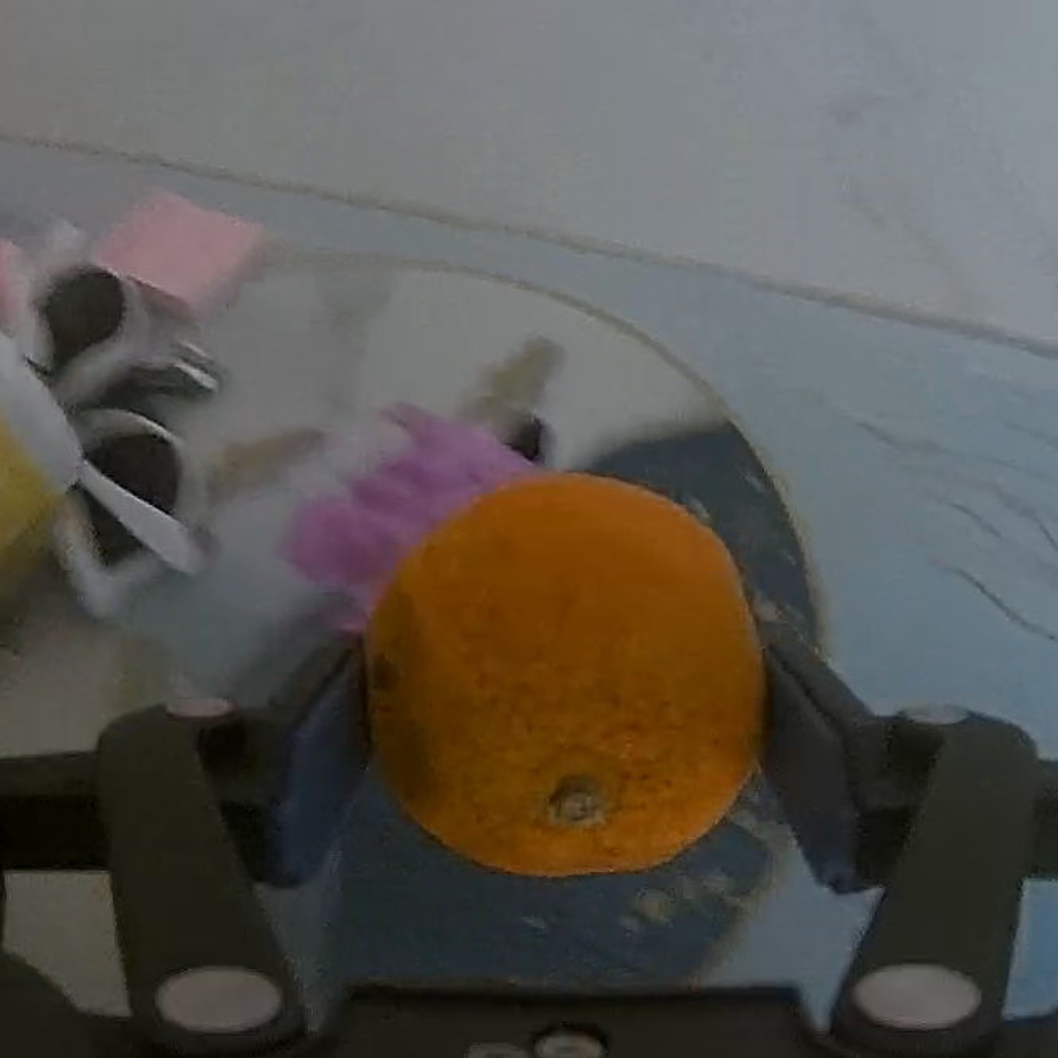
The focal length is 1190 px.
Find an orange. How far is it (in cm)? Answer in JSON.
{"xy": [566, 679], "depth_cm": 11.9}
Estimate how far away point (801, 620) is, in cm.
26.0
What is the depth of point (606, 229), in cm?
35.1
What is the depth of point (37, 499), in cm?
18.9
